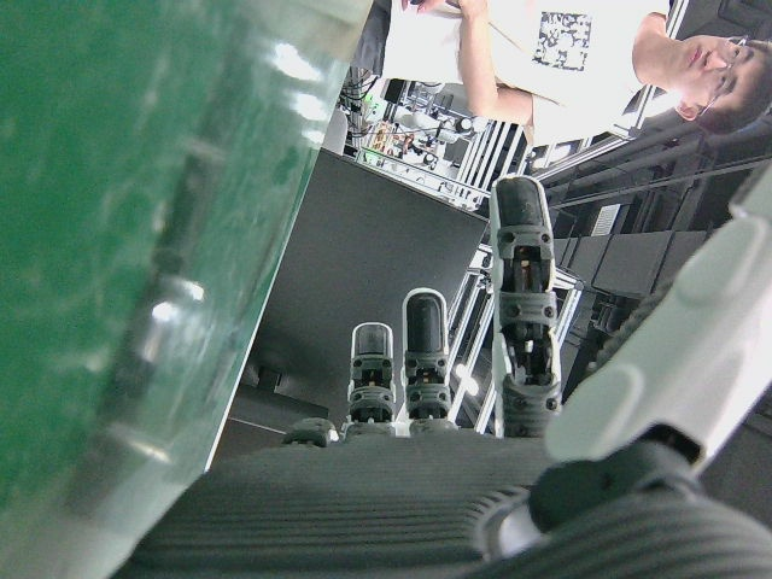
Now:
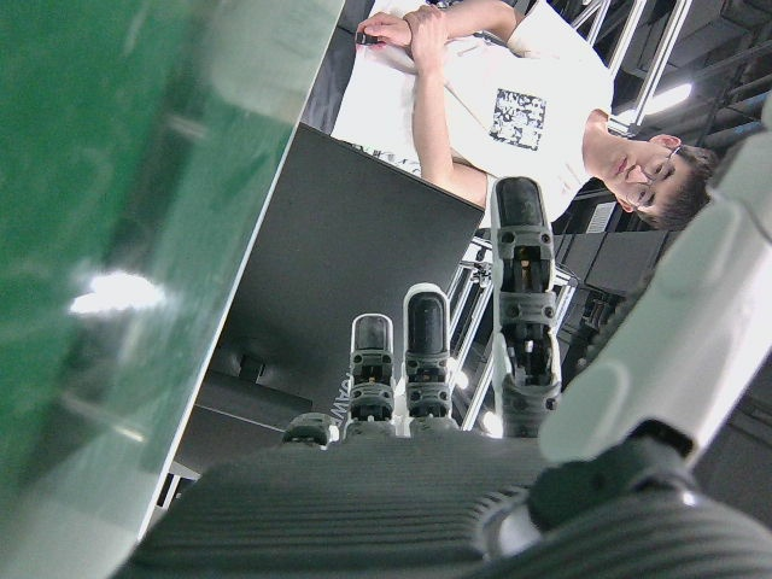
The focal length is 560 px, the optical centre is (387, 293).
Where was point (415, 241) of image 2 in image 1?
[425, 253]
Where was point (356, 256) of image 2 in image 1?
[368, 268]
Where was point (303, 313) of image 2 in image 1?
[318, 324]
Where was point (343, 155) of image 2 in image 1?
[354, 173]
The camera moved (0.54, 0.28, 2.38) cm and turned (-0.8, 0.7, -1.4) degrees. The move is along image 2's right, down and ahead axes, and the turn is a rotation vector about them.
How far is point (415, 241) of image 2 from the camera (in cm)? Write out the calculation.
Same point in image 1: (425, 253)
Lens distortion: small
Without the rotation = (425, 253) rotated by (0.8, -0.7, 1.4) degrees = (419, 246)
Parallax in y = 246 - 241 = 5 px, too small to triangulate
Depth by eye ≈ 52.0 cm
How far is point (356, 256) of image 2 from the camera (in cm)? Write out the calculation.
Same point in image 1: (368, 268)
Lens distortion: small
Without the rotation = (368, 268) rotated by (0.8, -0.7, 1.4) degrees = (362, 260)
Parallax in x = 362 - 356 = 6 px, too small to triangulate
Depth by eye ≈ 54.0 cm
